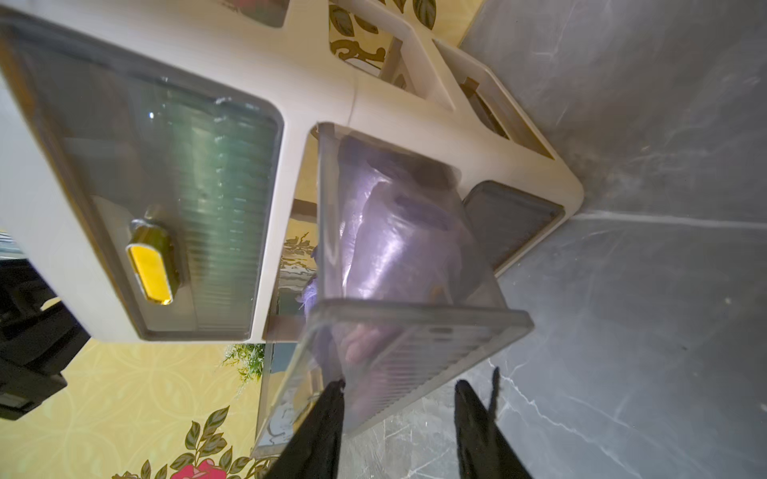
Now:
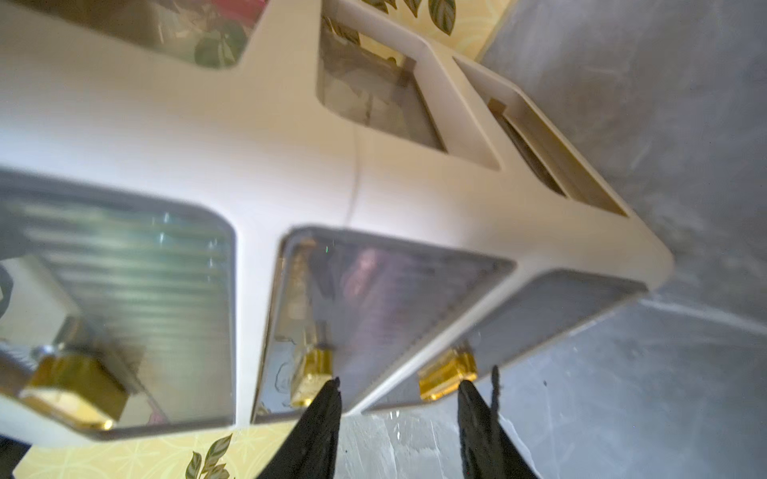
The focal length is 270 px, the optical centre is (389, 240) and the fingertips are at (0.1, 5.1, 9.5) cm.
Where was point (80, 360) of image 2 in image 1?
[160, 234]
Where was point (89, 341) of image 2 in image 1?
[166, 221]
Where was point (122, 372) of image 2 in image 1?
[181, 256]
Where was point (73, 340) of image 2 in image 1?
[156, 218]
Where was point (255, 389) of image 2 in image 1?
[272, 292]
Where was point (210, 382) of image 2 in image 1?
[238, 283]
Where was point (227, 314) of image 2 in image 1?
[266, 195]
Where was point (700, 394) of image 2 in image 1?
[592, 270]
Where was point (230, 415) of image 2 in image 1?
[247, 328]
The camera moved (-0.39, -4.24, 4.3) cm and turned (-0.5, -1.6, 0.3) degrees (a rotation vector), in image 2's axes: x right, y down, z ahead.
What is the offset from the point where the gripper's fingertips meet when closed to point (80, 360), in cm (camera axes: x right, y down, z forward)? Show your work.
Match in image 1: (160, 234)
Lens distortion: small
Corrected for the turn = (160, 234) rotated by (0.5, 1.6, -0.3) degrees = (173, 233)
Disparity in y = 233 - 360 = -127 px
Pixels from centre = 233 - 240 = -7 px
Depth = (focal length × move down - pixels from centre × move ahead) / disparity = (270 × (-4.24) - (-7) × 4.3) / (-127) = (-1144.8 - (-30.1)) / (-127) = -1114.7 / (-127) = 8.8 cm
Right of the camera ≈ -10.2 cm
Down from the camera ≈ 3.6 cm
Offset = (right, down, depth) - fingertips = (-10.2, 3.6, 8.8) - (0.1, 5.1, 9.5) = (-10.3, -1.5, -0.7) cm
Would the fingertips close on that exact spot? no
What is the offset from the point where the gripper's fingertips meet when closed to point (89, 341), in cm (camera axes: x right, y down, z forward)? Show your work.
Match in image 1: (166, 221)
Lens distortion: small, but non-square pixels can throw off triangulation
Depth ≈ 8.1 cm
Right of the camera ≈ -9.1 cm
Down from the camera ≈ 2.8 cm
Offset = (right, down, depth) - fingertips = (-9.1, 2.8, 8.1) - (0.1, 5.1, 9.5) = (-9.2, -2.3, -1.4) cm
Would the fingertips close on that exact spot? no
